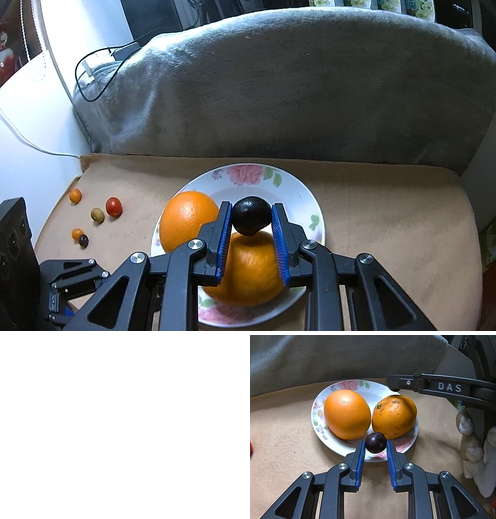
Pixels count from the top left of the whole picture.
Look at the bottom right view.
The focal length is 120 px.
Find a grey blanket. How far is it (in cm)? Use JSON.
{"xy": [319, 346], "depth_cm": 17.4}
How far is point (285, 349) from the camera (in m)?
0.138
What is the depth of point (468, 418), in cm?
10.9
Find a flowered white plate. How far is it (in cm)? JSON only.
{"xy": [315, 411], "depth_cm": 16.7}
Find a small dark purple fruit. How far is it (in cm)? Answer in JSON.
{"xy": [376, 442], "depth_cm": 11.5}
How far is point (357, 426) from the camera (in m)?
0.147
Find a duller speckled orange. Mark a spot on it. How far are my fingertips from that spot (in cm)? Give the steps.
Where the fingertips would meet: pixel (375, 444), depth: about 13.1 cm
Duller speckled orange: pixel (394, 416), depth: about 15.4 cm
Ahead = object depth - fingertip depth = 15.4 - 13.1 = 2.3 cm
Right of the fingertips: about 2.4 cm
Down from the fingertips: about -3.0 cm
Straight-line distance = sqrt(ahead^2 + right^2 + down^2) = sqrt(2.3^2 + 2.4^2 + (-3.0)^2) = 4.5 cm
